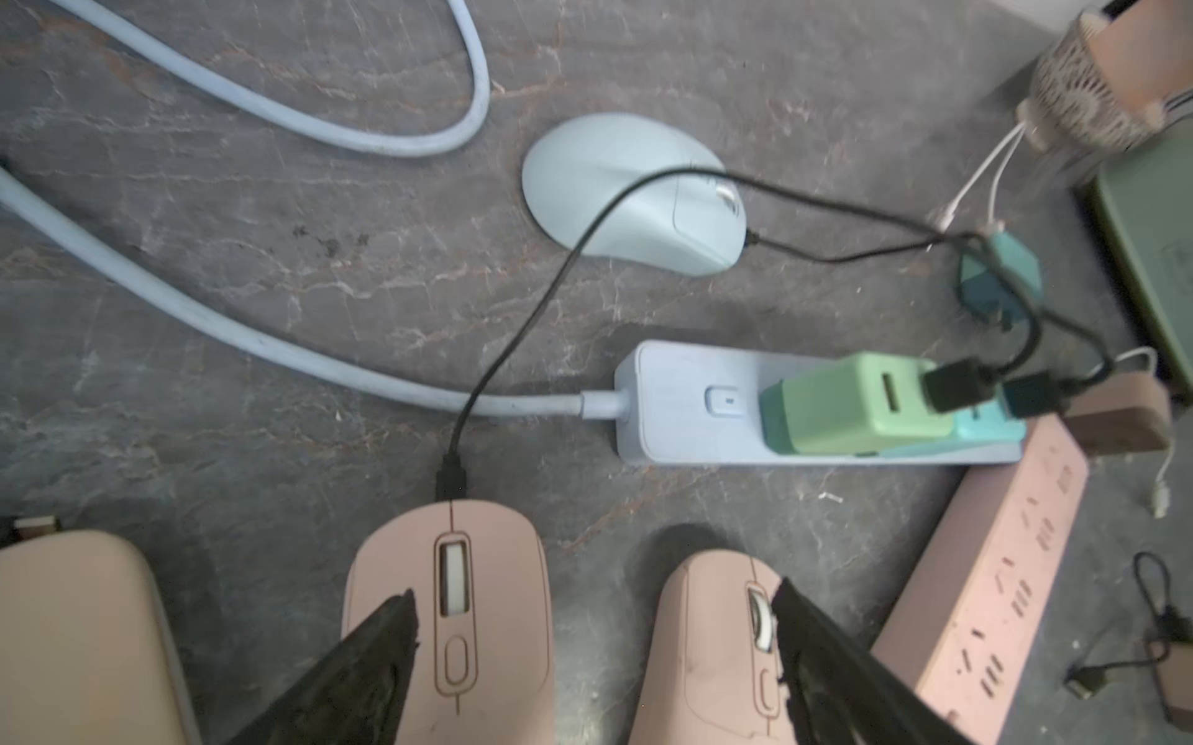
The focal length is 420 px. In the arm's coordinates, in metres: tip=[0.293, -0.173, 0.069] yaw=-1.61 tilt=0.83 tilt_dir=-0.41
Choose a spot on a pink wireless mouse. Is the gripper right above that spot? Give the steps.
Pink wireless mouse: pixel (483, 567)
Going straight down, the gripper lands at: (546, 583)
Offset right in the image ≈ -0.019 m
Offset up in the image ≈ 0.004 m
Image right, in the arm's axes = (cos(yaw), sin(yaw)) = (cos(-1.61), sin(-1.61)) = (-0.039, -0.999)
Image up, in the arm's axes = (-sin(yaw), cos(yaw)) = (0.999, -0.039)
Move = offset right × image right + offset up × image up = -0.019 × (-0.039, -0.999) + 0.004 × (0.999, -0.039) = (0.005, 0.019) m
Goal = tip + move = (0.293, -0.173) + (0.005, 0.019) = (0.298, -0.154) m
Length of the move = √(0.005² + 0.019²) = 0.01965 m
Lined up (within 0.02 m)? 0.01965 < 0.02, so yes
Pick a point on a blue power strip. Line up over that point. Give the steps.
Blue power strip: pixel (685, 413)
Going straight down, the gripper lands at: (546, 583)
Offset right in the image ≈ 0.052 m
Offset up in the image ≈ 0.053 m
Image right, in the arm's axes = (cos(yaw), sin(yaw)) = (cos(-1.61), sin(-1.61)) = (-0.039, -0.999)
Image up, in the arm's axes = (-sin(yaw), cos(yaw)) = (0.999, -0.039)
Move = offset right × image right + offset up × image up = 0.052 × (-0.039, -0.999) + 0.053 × (0.999, -0.039) = (0.051, -0.054) m
Goal = tip + move = (0.293, -0.173) + (0.051, -0.054) = (0.344, -0.227) m
Length of the move = √(0.051² + (-0.054)²) = 0.074 m
Lined up before moving (within 0.02 m)? 0.074 ≥ 0.02, so no
